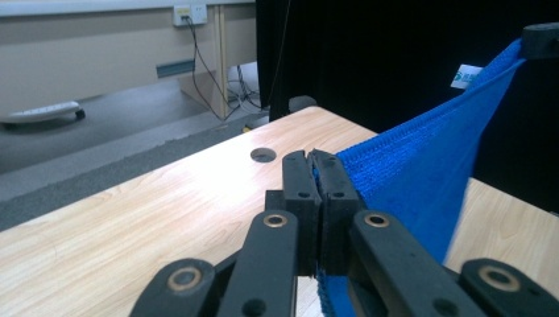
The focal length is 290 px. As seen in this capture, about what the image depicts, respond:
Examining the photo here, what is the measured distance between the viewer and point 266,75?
1605 millimetres

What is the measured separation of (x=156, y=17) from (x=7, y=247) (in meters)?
1.238

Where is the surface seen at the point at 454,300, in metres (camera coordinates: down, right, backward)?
(0.023, 0.029, -0.047)

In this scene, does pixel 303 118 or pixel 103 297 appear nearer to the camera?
pixel 103 297

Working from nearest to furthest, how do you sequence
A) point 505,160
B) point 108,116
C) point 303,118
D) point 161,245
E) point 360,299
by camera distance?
point 360,299, point 161,245, point 303,118, point 505,160, point 108,116

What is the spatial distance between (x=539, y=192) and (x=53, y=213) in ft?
4.610

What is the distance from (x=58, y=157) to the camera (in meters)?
1.409

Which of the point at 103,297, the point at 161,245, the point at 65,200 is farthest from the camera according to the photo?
the point at 65,200

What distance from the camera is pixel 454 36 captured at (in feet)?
3.456

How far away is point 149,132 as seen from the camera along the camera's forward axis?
163.8 centimetres

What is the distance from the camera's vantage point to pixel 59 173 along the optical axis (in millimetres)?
1317

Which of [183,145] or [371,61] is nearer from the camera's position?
[371,61]

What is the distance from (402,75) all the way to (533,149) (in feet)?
1.811

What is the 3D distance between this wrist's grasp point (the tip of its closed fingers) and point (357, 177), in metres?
0.028

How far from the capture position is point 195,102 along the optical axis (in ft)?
6.493

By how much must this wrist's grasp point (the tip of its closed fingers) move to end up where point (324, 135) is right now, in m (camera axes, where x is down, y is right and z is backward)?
(-0.058, 0.088, -0.510)

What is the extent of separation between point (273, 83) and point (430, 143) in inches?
59.55

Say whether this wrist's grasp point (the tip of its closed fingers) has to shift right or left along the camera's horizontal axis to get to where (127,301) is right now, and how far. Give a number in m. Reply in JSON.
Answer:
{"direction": "left", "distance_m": 0.177}

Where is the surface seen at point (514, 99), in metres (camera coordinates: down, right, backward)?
(-0.201, 0.804, -0.972)

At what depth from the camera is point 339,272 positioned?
3.23 inches

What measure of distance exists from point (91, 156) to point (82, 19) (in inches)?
25.41

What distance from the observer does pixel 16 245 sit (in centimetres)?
35.7

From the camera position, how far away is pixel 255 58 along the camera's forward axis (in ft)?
5.942

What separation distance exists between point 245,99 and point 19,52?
1222 millimetres

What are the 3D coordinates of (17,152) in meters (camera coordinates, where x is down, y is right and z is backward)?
(-0.030, -1.312, -1.420)

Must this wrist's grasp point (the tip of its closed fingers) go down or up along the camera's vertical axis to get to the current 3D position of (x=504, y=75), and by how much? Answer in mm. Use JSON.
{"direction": "up", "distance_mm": 72}
